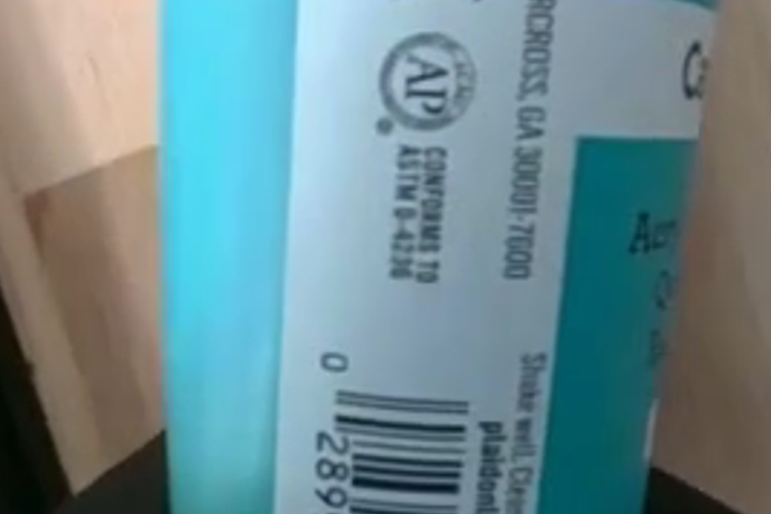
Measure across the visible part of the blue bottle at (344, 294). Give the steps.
Actual size ≈ 3.9 cm
Edges: (166, 294), (671, 294)
Apparent size = 671 − 166 = 505 px
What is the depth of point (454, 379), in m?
0.067
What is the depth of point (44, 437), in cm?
13.0
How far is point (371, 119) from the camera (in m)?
0.063
